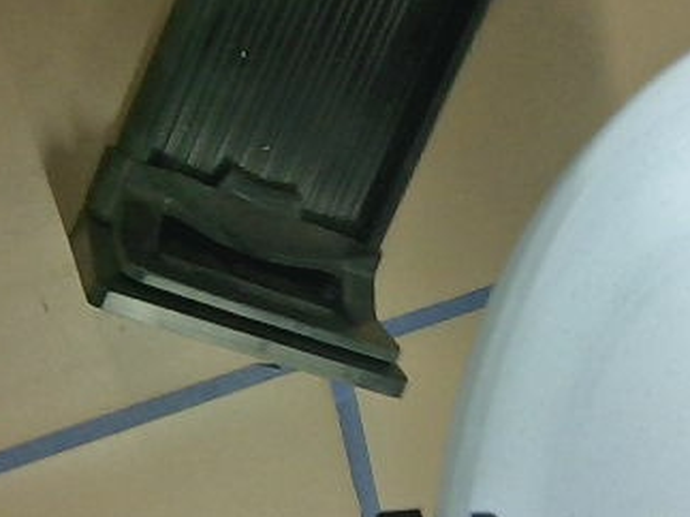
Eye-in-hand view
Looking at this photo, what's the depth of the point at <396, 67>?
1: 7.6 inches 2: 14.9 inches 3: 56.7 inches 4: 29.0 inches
2
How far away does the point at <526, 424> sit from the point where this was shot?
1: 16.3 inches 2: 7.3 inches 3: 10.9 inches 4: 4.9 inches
2
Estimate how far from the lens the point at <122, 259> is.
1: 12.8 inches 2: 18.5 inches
1
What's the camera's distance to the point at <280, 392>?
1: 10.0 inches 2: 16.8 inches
2
